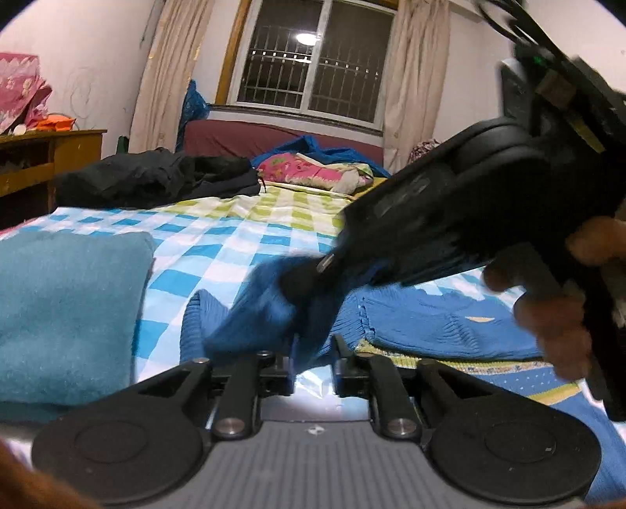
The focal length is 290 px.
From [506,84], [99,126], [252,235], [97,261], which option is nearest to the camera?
[506,84]

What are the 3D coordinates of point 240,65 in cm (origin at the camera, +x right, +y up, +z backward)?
(-64.1, 178.2, -197.5)

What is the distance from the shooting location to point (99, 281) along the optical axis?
0.640 feet

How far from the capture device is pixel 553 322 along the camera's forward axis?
86mm

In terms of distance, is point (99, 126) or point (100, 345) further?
point (99, 126)

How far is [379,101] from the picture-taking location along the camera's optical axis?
216.0cm

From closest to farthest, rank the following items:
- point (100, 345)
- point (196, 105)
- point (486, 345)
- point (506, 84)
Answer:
point (506, 84) < point (100, 345) < point (486, 345) < point (196, 105)

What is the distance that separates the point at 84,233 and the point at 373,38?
2675mm

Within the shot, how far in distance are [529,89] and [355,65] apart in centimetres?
264.7

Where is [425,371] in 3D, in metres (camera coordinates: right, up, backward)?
(0.036, -0.032, -0.087)

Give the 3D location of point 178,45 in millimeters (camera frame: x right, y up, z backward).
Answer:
(-1059, 1766, -1555)

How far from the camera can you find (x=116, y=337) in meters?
0.17

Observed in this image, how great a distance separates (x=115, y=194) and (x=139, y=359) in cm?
57.2

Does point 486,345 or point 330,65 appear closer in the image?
point 486,345

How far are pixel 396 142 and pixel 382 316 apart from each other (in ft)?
6.79

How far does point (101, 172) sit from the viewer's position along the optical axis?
0.56 meters

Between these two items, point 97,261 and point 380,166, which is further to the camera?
point 380,166

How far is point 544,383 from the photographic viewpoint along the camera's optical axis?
0.848 ft

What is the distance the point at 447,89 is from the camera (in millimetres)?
2017

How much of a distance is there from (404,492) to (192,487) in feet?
0.13

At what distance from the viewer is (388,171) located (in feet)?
6.94

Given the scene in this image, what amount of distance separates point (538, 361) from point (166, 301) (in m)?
0.48

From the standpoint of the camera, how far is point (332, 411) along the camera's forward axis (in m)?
0.21
